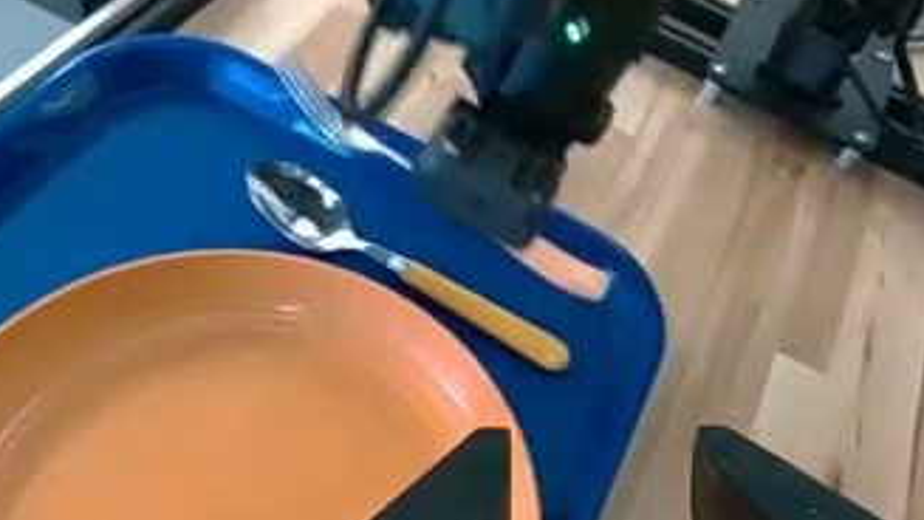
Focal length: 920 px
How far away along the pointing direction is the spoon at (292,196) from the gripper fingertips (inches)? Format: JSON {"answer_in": 15.5}
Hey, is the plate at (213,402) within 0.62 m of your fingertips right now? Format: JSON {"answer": true}
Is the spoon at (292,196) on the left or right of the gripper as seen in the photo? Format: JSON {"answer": "left"}
